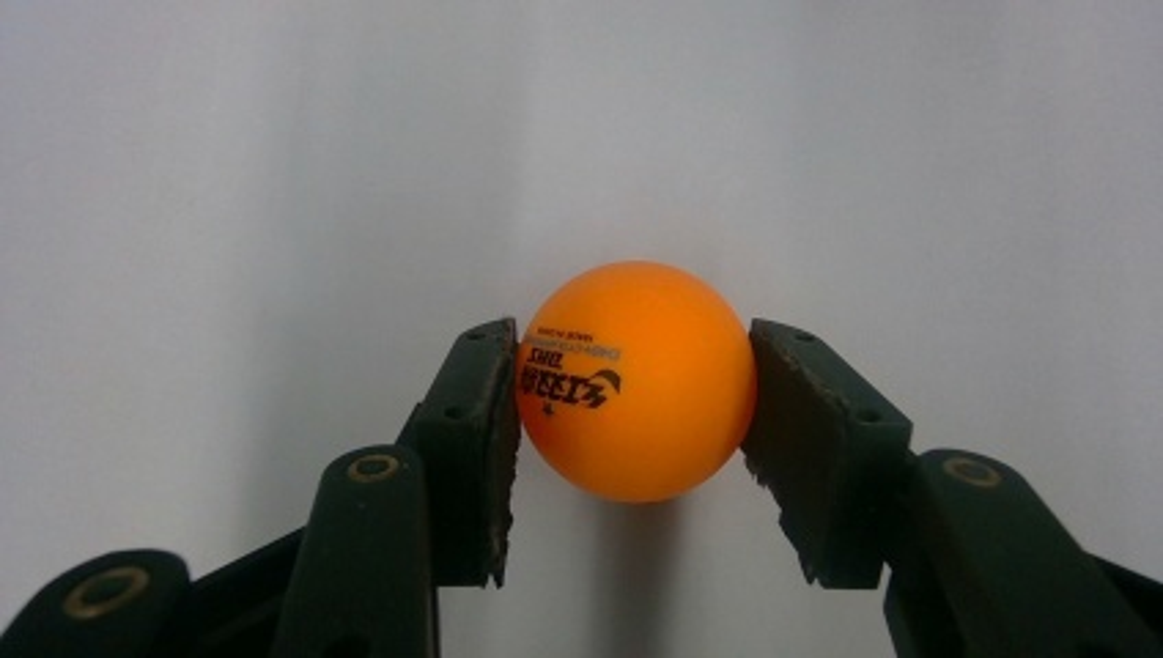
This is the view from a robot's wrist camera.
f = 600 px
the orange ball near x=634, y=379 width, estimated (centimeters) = 3.4
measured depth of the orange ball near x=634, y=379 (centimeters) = 7.4
